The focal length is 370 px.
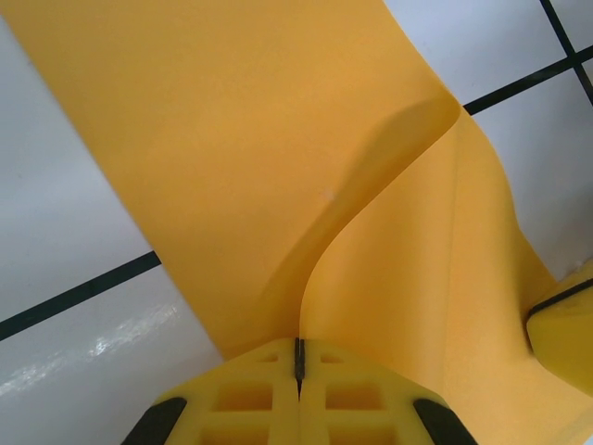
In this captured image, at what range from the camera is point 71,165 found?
0.091 metres

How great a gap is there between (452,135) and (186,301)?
91 mm

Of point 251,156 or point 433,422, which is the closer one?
point 433,422

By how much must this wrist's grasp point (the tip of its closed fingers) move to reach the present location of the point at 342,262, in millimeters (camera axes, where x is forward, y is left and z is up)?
(7, -12, 24)

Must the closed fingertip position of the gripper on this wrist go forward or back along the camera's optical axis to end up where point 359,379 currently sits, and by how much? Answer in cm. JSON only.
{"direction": "back", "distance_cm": 2.4}

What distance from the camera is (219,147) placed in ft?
0.323

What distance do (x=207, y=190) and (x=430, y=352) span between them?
0.248 feet

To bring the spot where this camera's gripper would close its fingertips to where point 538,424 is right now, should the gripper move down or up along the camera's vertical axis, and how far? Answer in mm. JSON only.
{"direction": "down", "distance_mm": 25}

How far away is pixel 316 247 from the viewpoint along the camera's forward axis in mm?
101

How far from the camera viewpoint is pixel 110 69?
9.5 centimetres

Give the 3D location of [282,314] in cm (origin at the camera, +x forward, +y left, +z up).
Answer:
(9.7, 0.3, -2.4)

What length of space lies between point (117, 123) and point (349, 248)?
7.0 centimetres

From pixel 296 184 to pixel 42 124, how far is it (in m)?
0.066

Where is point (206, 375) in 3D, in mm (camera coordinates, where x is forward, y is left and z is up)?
(71, 17, -29)

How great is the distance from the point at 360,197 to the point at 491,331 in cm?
5.5

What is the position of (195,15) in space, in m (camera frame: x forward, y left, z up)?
(0.101, 0.027, 0.058)

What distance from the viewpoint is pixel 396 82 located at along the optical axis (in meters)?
0.111

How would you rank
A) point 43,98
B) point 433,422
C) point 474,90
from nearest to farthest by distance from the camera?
1. point 433,422
2. point 43,98
3. point 474,90

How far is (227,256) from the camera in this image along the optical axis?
9.6cm

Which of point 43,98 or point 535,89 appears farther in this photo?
point 535,89

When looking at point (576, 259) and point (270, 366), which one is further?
point (576, 259)

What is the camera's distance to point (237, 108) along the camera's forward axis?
0.329 feet

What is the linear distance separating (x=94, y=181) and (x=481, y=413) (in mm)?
123

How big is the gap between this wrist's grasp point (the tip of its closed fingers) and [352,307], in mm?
19

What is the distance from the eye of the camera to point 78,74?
93mm

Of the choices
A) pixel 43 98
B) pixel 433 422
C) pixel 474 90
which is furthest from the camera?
pixel 474 90

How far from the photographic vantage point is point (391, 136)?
108mm
